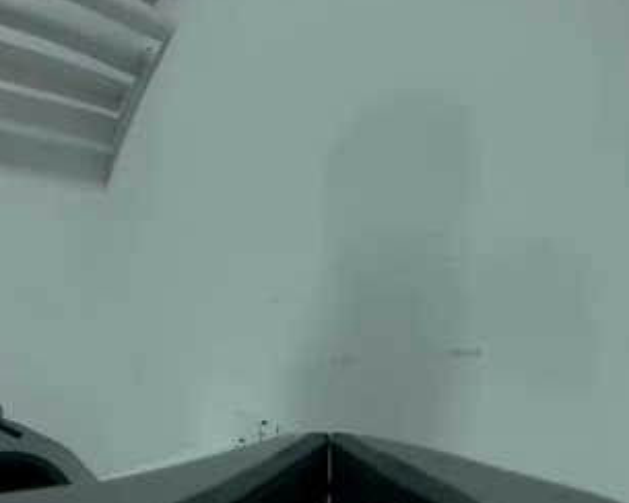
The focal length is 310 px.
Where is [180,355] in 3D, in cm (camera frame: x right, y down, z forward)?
(-28.0, 21.2, 59.7)

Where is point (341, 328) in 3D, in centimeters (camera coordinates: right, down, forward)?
(3.3, 9.5, 37.3)

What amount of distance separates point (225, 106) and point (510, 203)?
0.53 m

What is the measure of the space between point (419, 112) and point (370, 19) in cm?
18.3

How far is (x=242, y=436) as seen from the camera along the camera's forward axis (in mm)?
467

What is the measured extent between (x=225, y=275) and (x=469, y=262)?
0.38m

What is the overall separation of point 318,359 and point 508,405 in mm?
231

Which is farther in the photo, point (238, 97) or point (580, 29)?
point (238, 97)

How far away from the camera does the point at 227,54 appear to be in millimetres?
609

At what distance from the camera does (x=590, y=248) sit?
218 mm

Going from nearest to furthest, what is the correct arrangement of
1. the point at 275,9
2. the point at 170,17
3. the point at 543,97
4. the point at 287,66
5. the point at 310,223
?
the point at 543,97
the point at 310,223
the point at 287,66
the point at 275,9
the point at 170,17

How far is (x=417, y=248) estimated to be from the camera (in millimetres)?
324

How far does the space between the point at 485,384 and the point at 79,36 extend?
1.36 meters

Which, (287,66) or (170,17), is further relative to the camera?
(170,17)

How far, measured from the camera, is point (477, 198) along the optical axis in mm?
289

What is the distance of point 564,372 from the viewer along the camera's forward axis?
22.0 centimetres

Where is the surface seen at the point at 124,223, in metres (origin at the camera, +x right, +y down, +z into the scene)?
(-0.567, -0.090, 0.861)

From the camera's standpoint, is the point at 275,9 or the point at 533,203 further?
the point at 275,9

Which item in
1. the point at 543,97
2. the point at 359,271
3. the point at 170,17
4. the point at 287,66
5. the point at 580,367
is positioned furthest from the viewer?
the point at 170,17

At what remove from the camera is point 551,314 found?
235 millimetres

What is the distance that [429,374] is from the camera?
11.87 inches

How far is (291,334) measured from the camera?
1.378 ft

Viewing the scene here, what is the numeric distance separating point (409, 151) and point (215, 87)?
481mm
